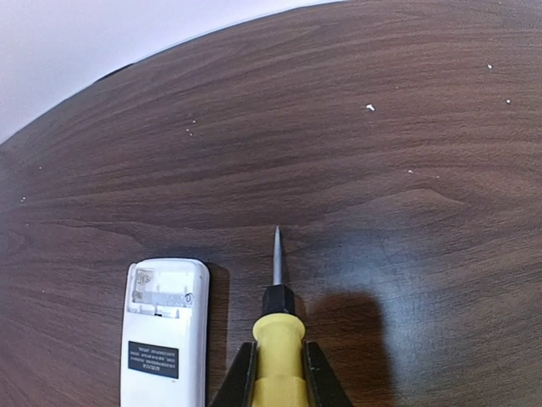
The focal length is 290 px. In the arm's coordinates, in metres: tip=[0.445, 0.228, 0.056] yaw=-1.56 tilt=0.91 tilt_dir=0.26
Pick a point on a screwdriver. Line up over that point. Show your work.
Screwdriver: pixel (279, 331)
Where the gripper would land: (279, 355)
Gap right in the picture ≈ 0.003 m
Gap up in the picture ≈ 0.009 m
Picture right, in the arm's axes = (cos(yaw), sin(yaw)) = (cos(-1.56), sin(-1.56)) = (0.011, -1.000)
Picture up, in the arm's axes = (-sin(yaw), cos(yaw)) = (1.000, 0.011)
Move = gap right · picture right + gap up · picture up = 0.003 · (0.011, -1.000) + 0.009 · (1.000, 0.011) = (0.009, -0.003) m
Goal = tip + move = (0.445, 0.228) + (0.009, -0.003) = (0.454, 0.225) m
Distance to move = √(0.009² + (-0.003)²) = 0.009 m
Lined up already (within 0.02 m)? 0.009 < 0.02, so yes
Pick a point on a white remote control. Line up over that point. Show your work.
White remote control: pixel (164, 324)
Where the gripper would land: (279, 355)
Gap right in the picture ≈ -0.073 m
Gap up in the picture ≈ 0.011 m
Picture right, in the arm's axes = (cos(yaw), sin(yaw)) = (cos(-1.56), sin(-1.56)) = (0.011, -1.000)
Picture up, in the arm's axes = (-sin(yaw), cos(yaw)) = (1.000, 0.011)
Move = gap right · picture right + gap up · picture up = -0.073 · (0.011, -1.000) + 0.011 · (1.000, 0.011) = (0.010, 0.073) m
Goal = tip + move = (0.445, 0.228) + (0.010, 0.073) = (0.455, 0.301) m
Distance to move = √(0.010² + 0.073²) = 0.074 m
Lined up already (within 0.02 m)? 0.074 ≥ 0.02, so no
